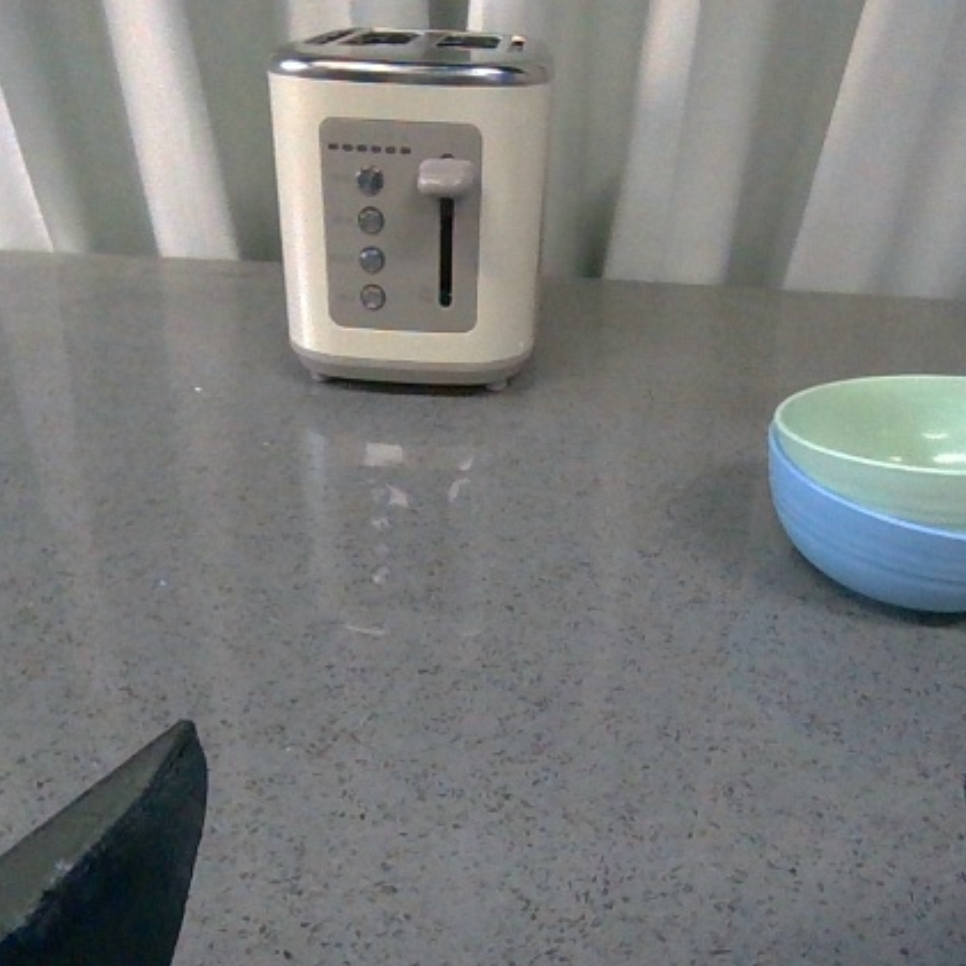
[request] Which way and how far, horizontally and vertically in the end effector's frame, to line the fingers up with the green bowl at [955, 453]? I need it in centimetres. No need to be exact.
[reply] Right by 21 centimetres, down by 10 centimetres.
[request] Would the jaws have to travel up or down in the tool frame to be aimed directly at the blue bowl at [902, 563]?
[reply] Down.
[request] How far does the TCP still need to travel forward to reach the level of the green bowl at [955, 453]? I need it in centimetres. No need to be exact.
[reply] 31 centimetres.
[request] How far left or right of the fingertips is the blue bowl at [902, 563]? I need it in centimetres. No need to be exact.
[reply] Right by 15 centimetres.
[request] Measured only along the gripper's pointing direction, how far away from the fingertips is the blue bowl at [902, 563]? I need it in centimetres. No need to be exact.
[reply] 22 centimetres.
